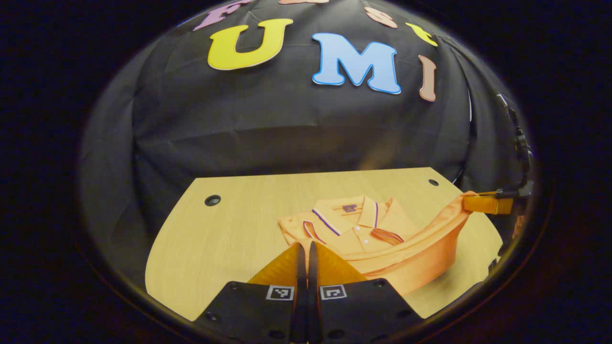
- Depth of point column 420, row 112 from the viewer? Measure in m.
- 0.465 m
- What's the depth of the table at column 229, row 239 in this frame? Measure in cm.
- 29.8 cm
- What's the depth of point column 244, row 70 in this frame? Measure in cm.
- 38.7 cm
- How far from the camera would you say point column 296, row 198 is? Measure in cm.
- 44.5 cm
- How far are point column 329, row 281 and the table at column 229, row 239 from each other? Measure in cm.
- 30.9 cm
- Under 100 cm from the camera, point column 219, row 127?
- yes
